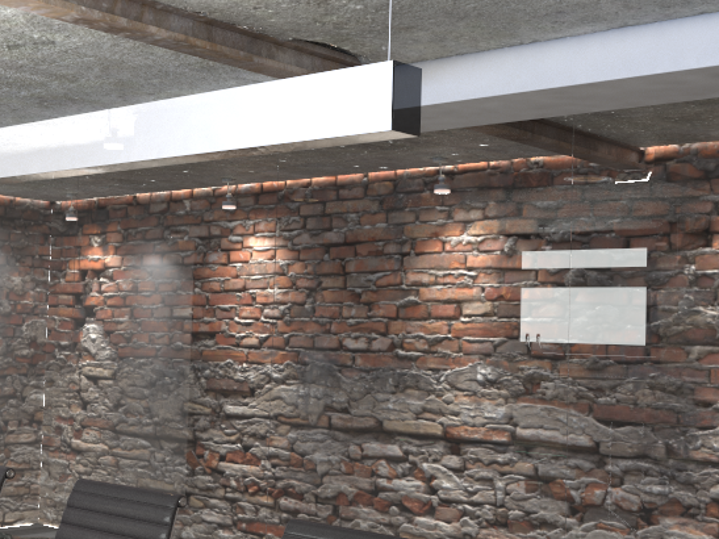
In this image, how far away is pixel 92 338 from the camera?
5.99 m

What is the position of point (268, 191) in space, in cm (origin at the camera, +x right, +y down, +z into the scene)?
(-41, -35, 523)

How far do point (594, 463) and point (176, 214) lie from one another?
247cm

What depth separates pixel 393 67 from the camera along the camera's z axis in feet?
6.06

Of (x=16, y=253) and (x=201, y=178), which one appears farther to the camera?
(x=16, y=253)

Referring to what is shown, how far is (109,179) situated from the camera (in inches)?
235

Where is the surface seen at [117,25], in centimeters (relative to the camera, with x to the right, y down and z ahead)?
(-61, -61, 290)

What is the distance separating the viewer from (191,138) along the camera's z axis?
2146mm

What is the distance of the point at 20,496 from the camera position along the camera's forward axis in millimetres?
6315

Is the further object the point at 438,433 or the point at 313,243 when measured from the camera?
the point at 313,243

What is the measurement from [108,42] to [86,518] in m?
1.43

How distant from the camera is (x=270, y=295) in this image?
5.19 metres

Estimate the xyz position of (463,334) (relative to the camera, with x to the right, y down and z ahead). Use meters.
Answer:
(0.40, 0.25, 4.51)

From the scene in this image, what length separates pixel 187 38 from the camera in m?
3.06

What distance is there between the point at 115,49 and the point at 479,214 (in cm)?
162

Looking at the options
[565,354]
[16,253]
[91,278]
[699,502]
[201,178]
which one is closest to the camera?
[699,502]

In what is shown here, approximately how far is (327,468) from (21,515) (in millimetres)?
2262

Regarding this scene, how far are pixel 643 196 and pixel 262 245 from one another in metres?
1.85

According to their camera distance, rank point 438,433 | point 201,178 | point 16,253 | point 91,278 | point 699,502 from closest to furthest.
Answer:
point 699,502 < point 438,433 < point 201,178 < point 91,278 < point 16,253

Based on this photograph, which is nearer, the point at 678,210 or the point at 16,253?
the point at 678,210

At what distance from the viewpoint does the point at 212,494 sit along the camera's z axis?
5.34m

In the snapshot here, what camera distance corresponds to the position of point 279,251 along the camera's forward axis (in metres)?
5.17

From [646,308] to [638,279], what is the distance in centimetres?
10
